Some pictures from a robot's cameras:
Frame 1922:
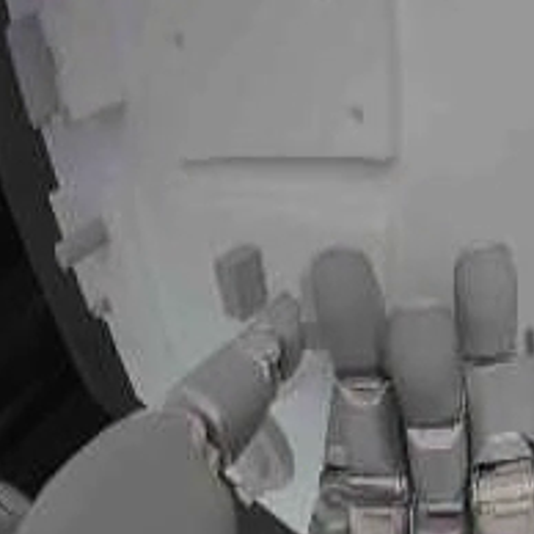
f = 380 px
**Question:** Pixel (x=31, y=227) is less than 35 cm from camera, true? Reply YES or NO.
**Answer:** NO

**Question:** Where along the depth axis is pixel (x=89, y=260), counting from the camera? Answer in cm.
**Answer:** 29.8 cm

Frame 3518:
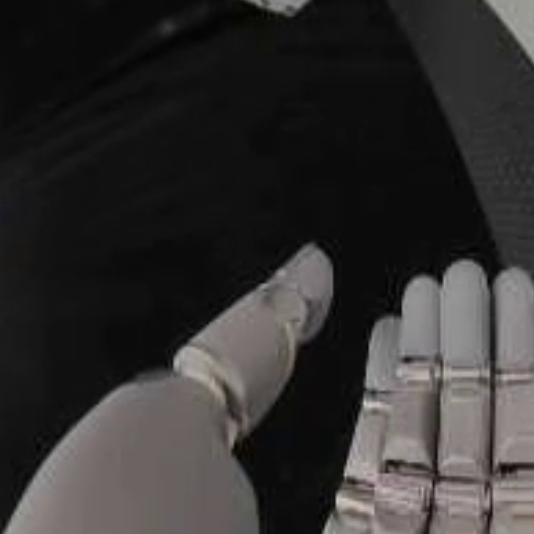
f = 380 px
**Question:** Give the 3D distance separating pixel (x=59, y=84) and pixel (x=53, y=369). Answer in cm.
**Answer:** 99.5 cm

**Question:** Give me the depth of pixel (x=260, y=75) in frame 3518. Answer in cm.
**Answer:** 118.9 cm

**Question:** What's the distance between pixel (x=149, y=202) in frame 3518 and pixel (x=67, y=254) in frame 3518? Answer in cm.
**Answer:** 30.3 cm

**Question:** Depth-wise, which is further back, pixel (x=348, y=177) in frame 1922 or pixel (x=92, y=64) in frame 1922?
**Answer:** pixel (x=92, y=64) in frame 1922

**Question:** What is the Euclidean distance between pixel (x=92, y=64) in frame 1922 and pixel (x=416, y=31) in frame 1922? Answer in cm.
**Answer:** 16.8 cm

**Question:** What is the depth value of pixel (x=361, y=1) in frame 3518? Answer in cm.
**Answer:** 125.7 cm

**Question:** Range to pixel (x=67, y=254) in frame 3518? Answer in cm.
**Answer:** 109.6 cm

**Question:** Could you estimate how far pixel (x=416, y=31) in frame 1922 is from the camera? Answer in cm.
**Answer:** 9.5 cm

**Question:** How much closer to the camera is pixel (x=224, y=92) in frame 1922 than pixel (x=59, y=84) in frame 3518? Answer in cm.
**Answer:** 125.2 cm

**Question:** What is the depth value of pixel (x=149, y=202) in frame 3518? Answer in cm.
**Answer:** 107.3 cm

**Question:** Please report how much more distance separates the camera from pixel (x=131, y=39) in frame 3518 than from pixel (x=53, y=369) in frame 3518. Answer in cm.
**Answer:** 40.9 cm

